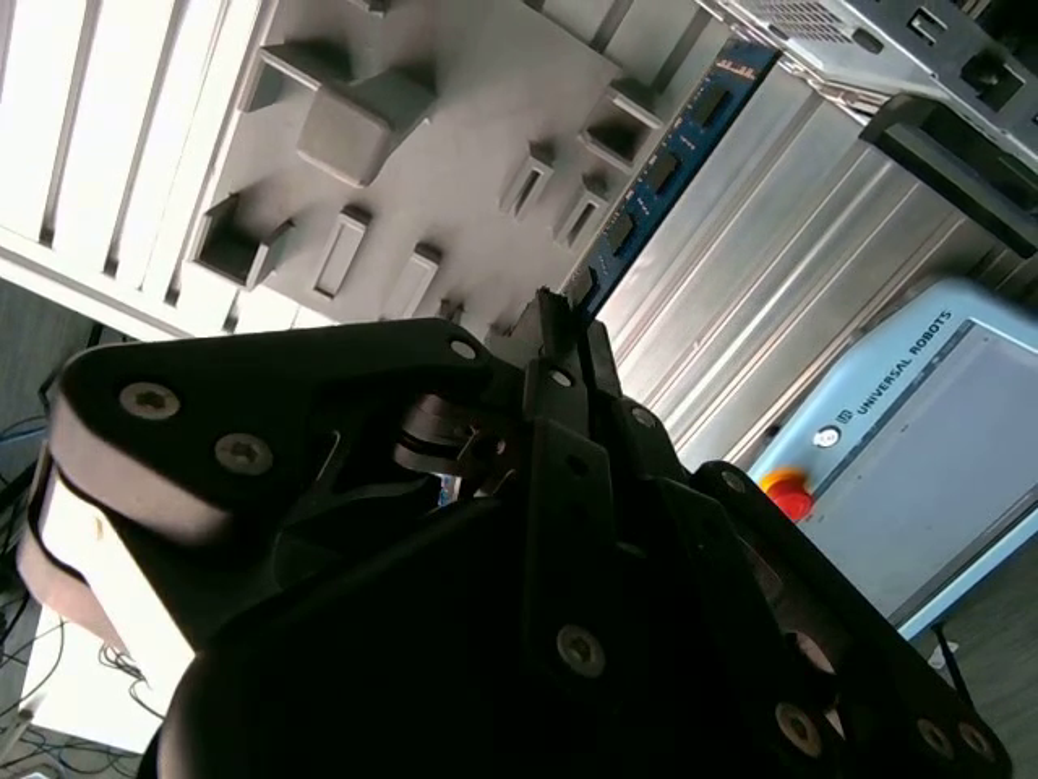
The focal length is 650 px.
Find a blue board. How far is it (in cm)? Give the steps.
Pixel: (743, 64)
Endpoints: (592, 279), (757, 44)
Size in the image = √((757 − 592)² + (279 − 44)²) = 287 px
True size ≈ 6.6 cm
Depth = focal length × true size / size in the image = 650 × 6.6 / 287 = 14.9 cm
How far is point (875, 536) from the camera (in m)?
0.475
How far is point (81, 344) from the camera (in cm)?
135.9
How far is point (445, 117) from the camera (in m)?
0.353
